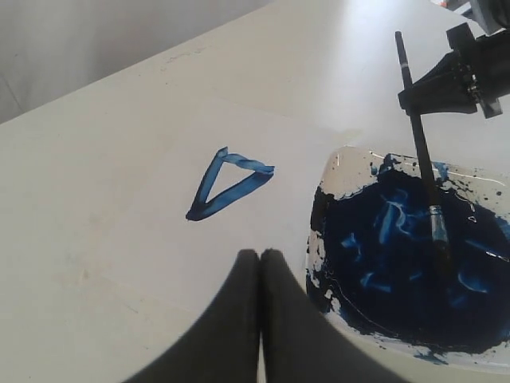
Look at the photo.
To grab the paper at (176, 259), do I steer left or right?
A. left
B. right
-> A. left
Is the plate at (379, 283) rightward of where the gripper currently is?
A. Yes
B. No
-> A. Yes
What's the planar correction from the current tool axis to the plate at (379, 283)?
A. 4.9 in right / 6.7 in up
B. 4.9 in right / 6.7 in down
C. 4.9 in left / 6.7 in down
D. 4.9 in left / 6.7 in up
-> B. 4.9 in right / 6.7 in down
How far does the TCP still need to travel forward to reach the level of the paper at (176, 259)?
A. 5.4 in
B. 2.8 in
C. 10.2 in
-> C. 10.2 in
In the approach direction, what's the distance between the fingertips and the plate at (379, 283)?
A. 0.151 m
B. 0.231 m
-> B. 0.231 m
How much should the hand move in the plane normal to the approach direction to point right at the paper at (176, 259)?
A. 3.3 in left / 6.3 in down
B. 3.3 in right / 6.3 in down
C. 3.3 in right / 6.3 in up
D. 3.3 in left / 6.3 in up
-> A. 3.3 in left / 6.3 in down
